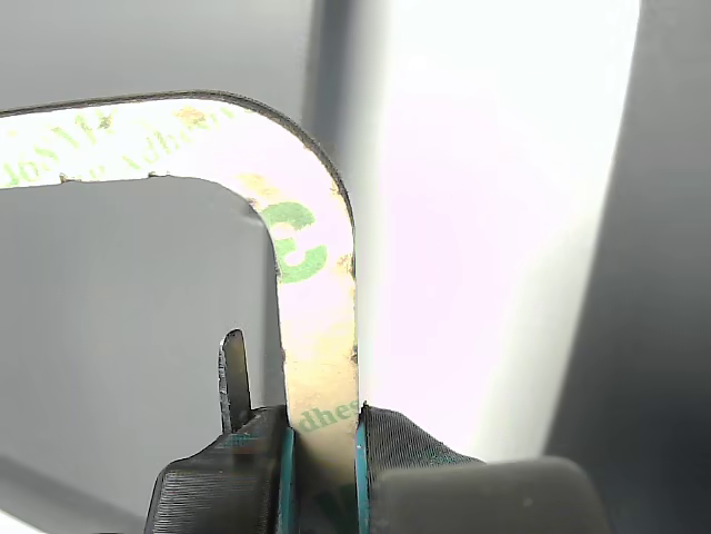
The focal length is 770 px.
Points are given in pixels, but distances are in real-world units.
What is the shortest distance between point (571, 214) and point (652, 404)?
0.240 ft

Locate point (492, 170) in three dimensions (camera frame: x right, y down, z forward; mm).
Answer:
(37, -34, 227)

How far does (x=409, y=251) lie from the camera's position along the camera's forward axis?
244mm

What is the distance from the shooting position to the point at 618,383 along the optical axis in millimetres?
242

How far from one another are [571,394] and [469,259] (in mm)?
59

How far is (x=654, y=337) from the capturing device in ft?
0.763

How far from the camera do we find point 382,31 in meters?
0.217

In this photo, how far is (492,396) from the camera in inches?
10.13

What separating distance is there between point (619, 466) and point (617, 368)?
41mm

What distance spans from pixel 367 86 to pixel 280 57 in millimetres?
29

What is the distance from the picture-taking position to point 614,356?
0.784ft

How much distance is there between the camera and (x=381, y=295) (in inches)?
9.96

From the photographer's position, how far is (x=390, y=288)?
25.1cm

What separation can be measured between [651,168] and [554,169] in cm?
3.0

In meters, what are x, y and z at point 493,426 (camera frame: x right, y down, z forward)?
(0.044, 0.049, 0.262)

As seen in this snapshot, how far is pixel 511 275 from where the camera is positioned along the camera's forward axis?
23.9 centimetres

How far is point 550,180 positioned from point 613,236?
0.026 m

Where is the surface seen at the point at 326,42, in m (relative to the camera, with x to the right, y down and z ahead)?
(-0.013, -0.073, 0.223)
